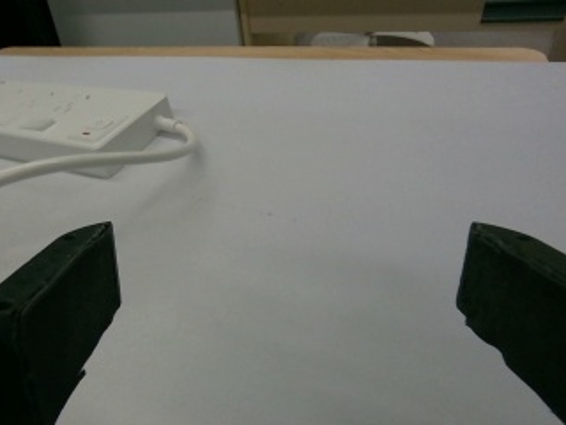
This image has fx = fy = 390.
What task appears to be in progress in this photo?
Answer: No particular task is evident, as the gripper is open with nothing between its jaws.
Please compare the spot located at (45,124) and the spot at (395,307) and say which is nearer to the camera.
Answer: The spot at (395,307).
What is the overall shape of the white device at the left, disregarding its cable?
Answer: A flat rectangular box
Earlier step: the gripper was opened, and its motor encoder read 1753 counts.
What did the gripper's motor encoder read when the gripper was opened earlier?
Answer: The motor encoder read 1753 counts.
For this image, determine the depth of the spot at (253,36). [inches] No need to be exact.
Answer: Depth: 59 inches.
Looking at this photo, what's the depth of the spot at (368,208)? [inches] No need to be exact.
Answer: Looks like 9 inches.
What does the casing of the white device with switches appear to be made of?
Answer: White plastic
